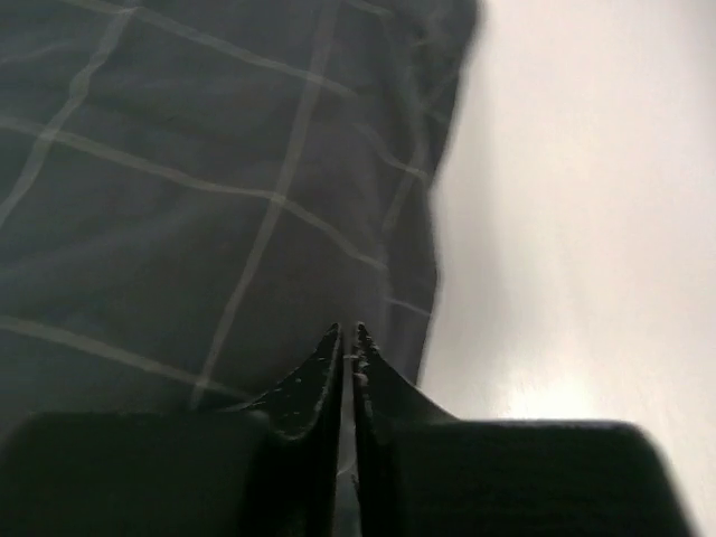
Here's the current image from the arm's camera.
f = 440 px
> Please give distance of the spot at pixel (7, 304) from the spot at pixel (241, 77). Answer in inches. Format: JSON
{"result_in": 5.6}
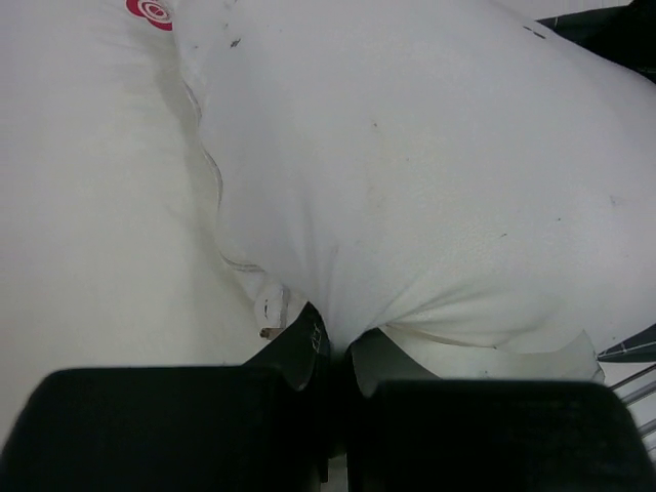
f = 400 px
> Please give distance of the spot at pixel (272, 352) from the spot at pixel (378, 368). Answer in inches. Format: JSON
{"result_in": 1.0}
